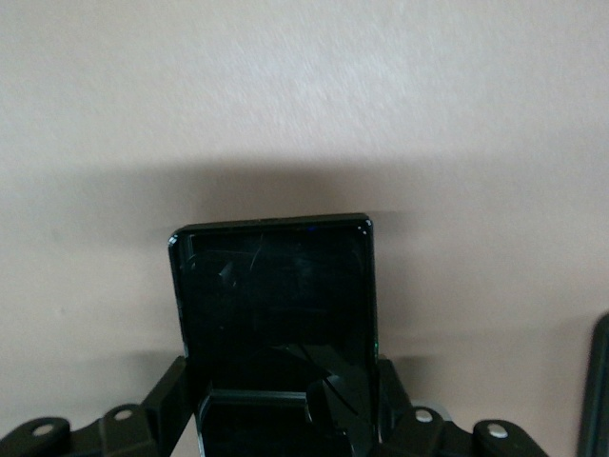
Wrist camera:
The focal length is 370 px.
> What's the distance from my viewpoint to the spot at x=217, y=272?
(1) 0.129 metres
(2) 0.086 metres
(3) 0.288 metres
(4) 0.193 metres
(1) 0.129 metres
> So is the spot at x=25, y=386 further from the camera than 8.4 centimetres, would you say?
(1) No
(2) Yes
(2) Yes
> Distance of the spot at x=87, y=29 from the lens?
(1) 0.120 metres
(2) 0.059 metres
(1) 0.120 metres
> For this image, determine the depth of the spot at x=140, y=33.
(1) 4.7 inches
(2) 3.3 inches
(1) 4.7 inches
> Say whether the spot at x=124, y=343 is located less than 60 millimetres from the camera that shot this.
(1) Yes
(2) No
(2) No
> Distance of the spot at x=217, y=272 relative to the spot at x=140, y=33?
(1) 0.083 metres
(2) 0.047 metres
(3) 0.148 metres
(1) 0.083 metres
